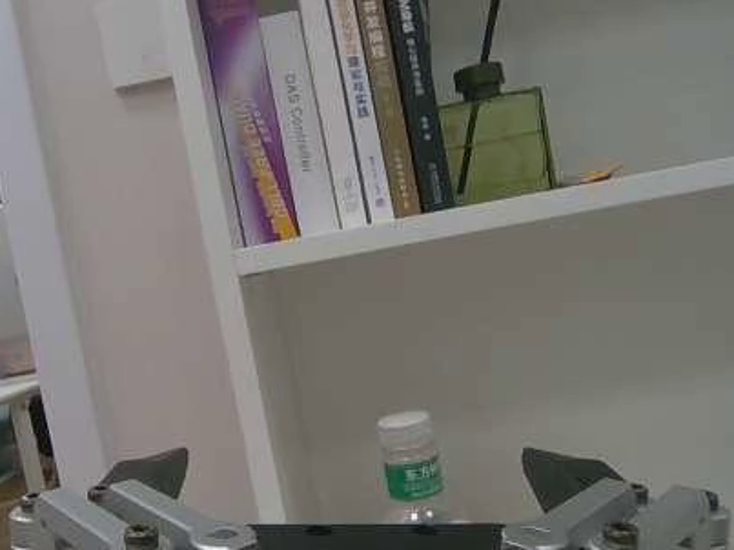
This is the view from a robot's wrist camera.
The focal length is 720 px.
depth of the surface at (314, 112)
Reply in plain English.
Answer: Seen from the camera, the surface at (314, 112) lies at a depth of 538 mm.
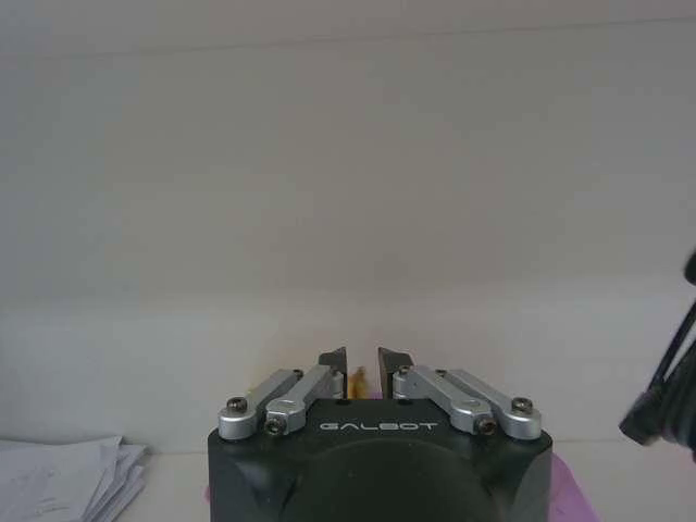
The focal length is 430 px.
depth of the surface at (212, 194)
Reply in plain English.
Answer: Seen from the camera, the surface at (212, 194) lies at a depth of 368 mm.
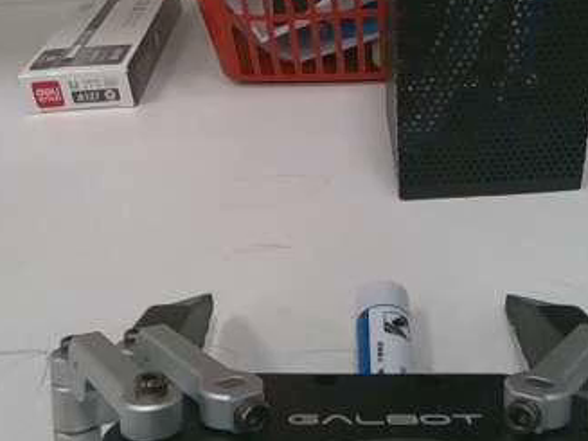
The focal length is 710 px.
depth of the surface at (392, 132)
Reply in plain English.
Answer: Seen from the camera, the surface at (392, 132) lies at a depth of 285 mm.
